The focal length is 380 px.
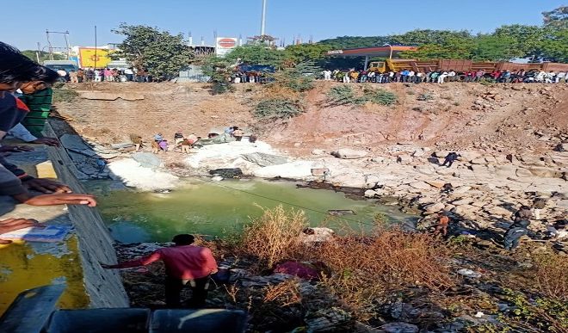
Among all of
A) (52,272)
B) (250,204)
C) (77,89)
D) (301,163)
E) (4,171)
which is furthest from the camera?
(77,89)

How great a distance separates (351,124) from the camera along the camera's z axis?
18.9 meters

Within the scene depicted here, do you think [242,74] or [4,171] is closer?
[4,171]

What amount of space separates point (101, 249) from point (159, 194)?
24.6ft

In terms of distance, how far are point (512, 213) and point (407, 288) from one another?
273 inches

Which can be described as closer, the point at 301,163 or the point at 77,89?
the point at 301,163

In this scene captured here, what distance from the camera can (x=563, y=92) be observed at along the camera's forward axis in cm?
1912

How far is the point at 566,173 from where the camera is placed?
13438mm

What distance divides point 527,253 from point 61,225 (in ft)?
28.1

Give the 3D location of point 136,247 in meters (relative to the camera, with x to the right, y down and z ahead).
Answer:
(-2.98, 1.63, 7.75)

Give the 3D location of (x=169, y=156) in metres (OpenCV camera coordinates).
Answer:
(-4.75, -0.43, 16.02)

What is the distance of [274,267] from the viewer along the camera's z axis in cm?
643

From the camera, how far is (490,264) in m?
7.29

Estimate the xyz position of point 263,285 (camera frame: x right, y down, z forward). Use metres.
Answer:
(-0.29, 1.71, 5.54)

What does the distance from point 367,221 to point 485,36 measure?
3664 cm

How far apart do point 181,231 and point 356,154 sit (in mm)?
8995

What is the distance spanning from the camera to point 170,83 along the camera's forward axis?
848 inches

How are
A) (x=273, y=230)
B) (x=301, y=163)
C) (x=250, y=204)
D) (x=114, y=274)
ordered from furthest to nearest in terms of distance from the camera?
1. (x=301, y=163)
2. (x=250, y=204)
3. (x=273, y=230)
4. (x=114, y=274)

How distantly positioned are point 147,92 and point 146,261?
59.5ft

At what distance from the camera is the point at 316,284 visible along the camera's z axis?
18.4 ft

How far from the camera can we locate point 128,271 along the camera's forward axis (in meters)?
5.77

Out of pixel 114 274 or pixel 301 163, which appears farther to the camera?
pixel 301 163

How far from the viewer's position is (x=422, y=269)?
6.19 m
